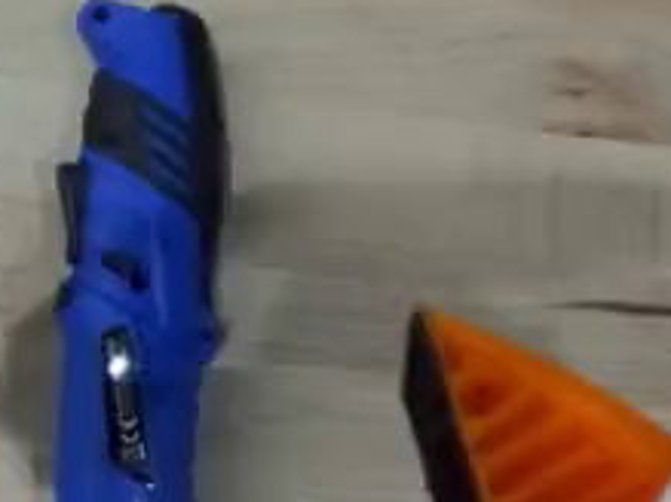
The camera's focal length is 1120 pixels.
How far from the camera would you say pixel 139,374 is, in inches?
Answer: approximately 13.8 in
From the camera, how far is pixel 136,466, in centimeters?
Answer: approximately 34.6 cm
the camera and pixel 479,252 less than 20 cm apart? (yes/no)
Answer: no
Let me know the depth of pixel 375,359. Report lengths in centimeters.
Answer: approximately 40.5 cm
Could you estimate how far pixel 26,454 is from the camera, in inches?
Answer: approximately 15.1 in
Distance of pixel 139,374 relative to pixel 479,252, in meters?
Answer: approximately 0.133 m
